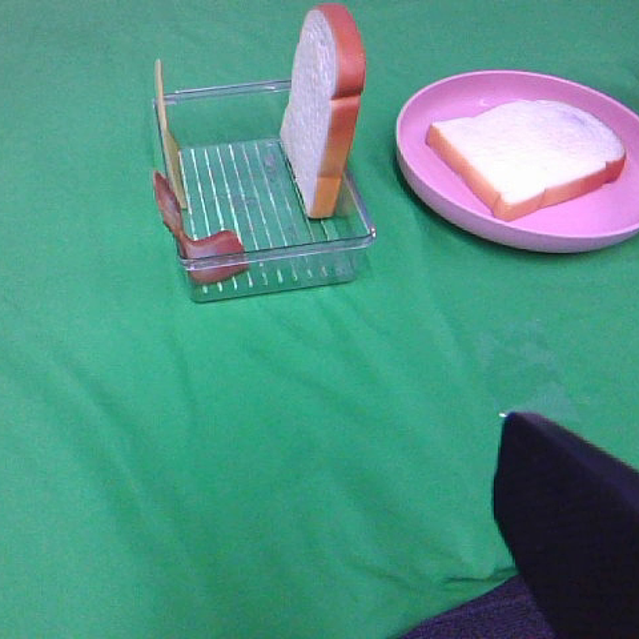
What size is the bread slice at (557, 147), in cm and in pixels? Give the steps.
Physical size ~ 13.1 cm
Edge pixels: (460, 174), (614, 133)
Apparent size = sqrt((614 - 460)**2 + (174 - 133)**2) = 159 px
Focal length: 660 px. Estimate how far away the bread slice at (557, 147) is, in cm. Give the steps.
Depth = focal length * physical size / apparent size = 660 * 13.1 / 159 = 54.4 cm
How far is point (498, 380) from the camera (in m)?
0.424
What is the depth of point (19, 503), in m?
0.373
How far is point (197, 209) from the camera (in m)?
0.525
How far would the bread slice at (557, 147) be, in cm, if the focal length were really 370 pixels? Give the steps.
Depth = focal length * physical size / apparent size = 370 * 13.1 / 159 = 30.5 cm
